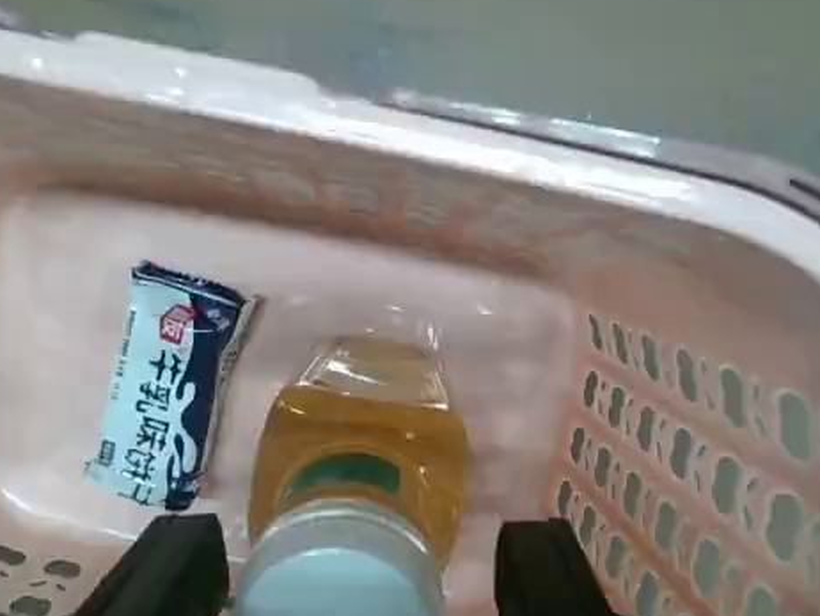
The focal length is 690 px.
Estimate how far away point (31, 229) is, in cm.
26.8
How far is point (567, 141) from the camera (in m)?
0.110
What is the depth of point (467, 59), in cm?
26.7
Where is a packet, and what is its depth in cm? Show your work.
Location: (171, 386)
Endpoints: (130, 500), (196, 277)
Apparent span = sqrt((196 - 130)^2 + (500 - 277)^2) = 233 px
Actual span: about 8.9 cm
Depth = focal length * actual span / apparent span = 690 * 8.9 / 233 = 26.4 cm
